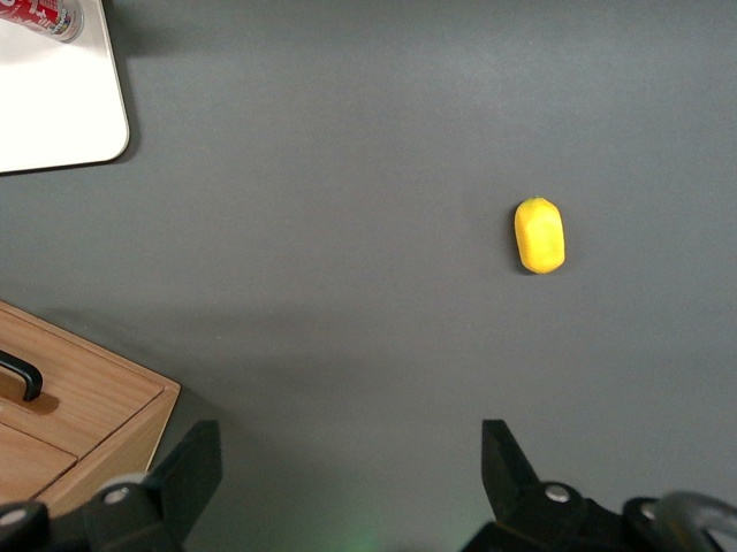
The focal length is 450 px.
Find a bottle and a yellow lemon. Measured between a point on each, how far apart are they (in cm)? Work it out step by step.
Bottle: pixel (58, 20), depth ≈ 45.2 cm
Yellow lemon: pixel (538, 223), depth ≈ 45.4 cm
Difference in the image plane ≈ 53.5 cm
Depth difference = 45.4 - 45.2 = 0.2 cm
Distance = sqrt(difference in the image plane^2 + depth difference^2) = sqrt(53.5^2 + 0.2^2) = 53.5 cm
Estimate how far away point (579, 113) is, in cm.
46.9
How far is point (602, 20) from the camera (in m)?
0.449
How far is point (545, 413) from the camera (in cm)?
54.8
